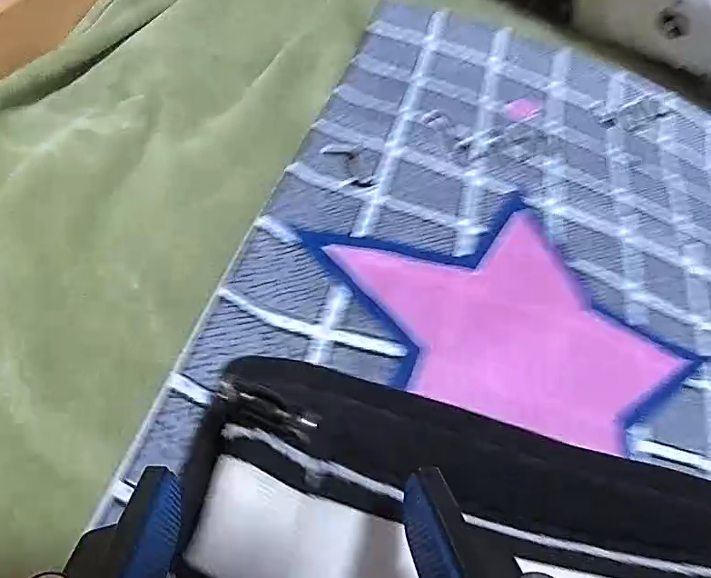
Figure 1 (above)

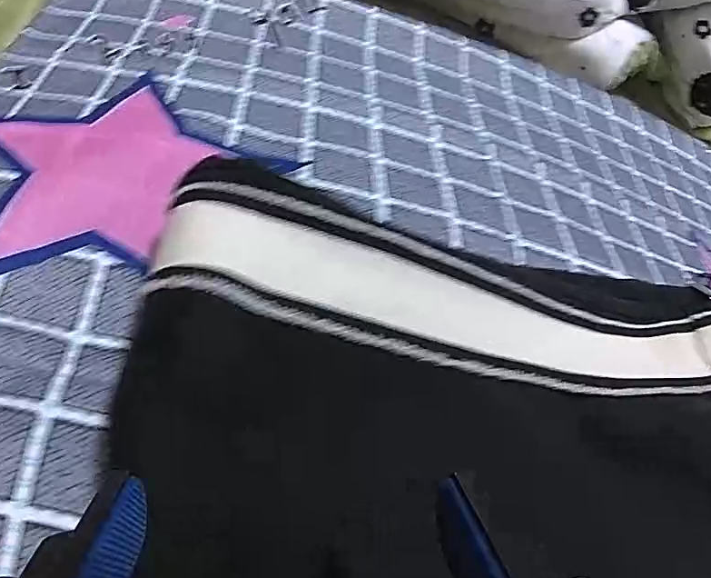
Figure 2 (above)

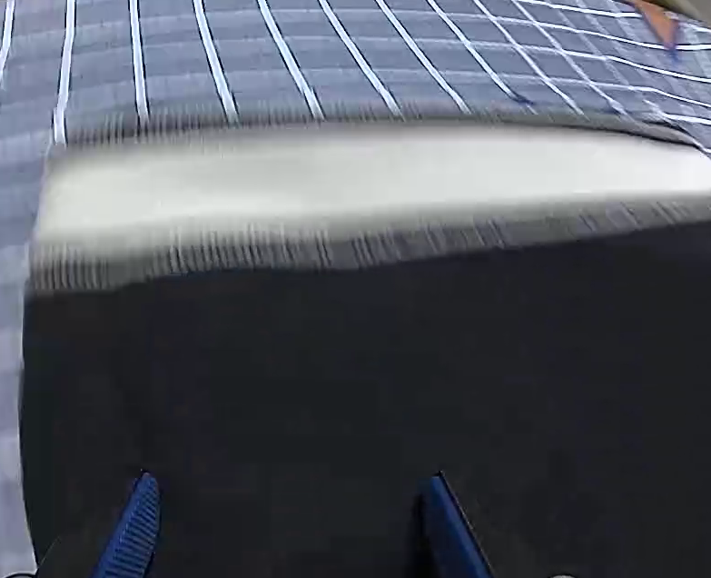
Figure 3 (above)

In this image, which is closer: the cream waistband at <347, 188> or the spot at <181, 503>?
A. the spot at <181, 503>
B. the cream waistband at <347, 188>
A
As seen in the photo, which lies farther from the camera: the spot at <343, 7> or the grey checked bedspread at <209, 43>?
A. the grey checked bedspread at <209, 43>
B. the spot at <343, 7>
B
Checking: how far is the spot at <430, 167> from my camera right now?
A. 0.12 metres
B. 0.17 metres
B
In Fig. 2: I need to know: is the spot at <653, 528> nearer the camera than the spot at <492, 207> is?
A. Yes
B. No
A
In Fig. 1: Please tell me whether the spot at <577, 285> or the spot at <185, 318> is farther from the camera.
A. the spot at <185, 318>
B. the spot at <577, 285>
B
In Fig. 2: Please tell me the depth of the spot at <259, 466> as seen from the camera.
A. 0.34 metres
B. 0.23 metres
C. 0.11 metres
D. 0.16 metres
D
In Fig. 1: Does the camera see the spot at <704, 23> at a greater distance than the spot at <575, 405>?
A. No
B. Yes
B
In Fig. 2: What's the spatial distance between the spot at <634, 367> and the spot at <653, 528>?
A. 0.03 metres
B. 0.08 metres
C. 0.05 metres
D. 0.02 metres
B
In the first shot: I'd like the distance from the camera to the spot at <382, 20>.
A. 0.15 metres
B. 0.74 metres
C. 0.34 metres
C
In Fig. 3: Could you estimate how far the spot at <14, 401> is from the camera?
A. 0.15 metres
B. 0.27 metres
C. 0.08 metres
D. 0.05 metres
A
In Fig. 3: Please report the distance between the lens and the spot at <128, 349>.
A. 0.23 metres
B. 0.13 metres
B
